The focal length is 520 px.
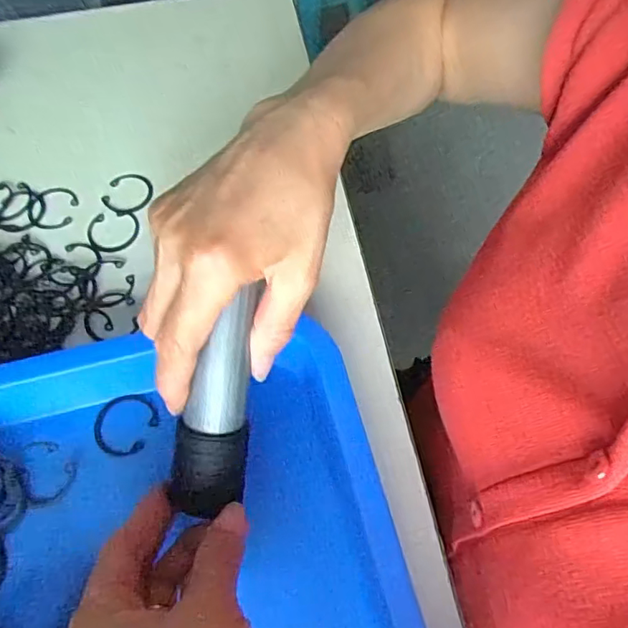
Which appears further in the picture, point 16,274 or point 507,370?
point 16,274

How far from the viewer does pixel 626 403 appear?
0.17 metres

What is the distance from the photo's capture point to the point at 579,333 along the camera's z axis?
192 mm

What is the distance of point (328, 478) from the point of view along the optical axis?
0.32 meters

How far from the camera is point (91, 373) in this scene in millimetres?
299

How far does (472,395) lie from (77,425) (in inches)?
8.83

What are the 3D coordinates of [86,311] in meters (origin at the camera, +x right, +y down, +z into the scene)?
(-0.149, -0.002, 0.344)

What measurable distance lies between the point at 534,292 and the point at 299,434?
16.1cm

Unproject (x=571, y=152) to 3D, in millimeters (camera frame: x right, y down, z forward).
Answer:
(106, -66, 215)

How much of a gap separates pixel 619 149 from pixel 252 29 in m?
0.40

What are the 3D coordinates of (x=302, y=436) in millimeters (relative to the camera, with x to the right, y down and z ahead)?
(-7, 74, 315)

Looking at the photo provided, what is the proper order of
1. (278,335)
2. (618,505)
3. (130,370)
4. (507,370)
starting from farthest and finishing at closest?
(130,370) → (278,335) → (507,370) → (618,505)

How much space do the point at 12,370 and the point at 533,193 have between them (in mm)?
286

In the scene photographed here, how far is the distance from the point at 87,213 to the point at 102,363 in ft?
0.45

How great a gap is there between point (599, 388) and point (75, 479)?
0.883ft

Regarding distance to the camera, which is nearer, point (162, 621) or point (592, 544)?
point (592, 544)

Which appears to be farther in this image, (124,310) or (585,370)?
(124,310)

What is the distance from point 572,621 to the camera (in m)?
0.17

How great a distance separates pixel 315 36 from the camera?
1.47 m

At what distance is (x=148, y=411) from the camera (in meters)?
0.31

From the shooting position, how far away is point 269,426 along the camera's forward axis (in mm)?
312

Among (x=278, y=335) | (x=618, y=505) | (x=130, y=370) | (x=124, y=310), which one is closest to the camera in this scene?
(x=618, y=505)

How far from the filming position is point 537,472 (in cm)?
19.8
